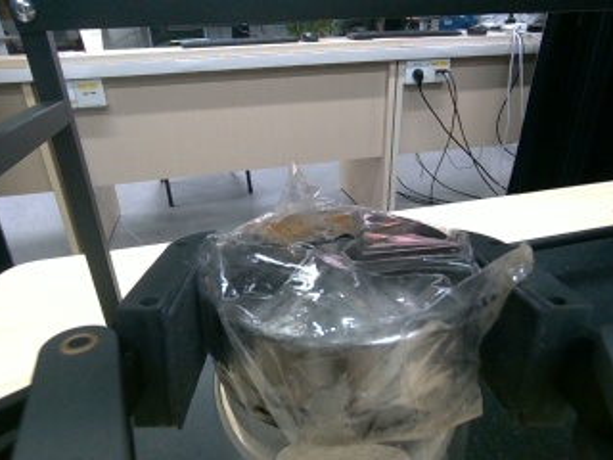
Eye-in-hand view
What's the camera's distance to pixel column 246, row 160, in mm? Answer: 1520 mm.
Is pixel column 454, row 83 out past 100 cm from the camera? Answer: Yes.
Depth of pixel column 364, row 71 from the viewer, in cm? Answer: 147.2 cm.
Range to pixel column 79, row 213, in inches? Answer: 7.8 in.
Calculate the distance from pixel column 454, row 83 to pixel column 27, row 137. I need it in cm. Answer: 164.3 cm.
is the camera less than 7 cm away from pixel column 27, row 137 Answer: No.
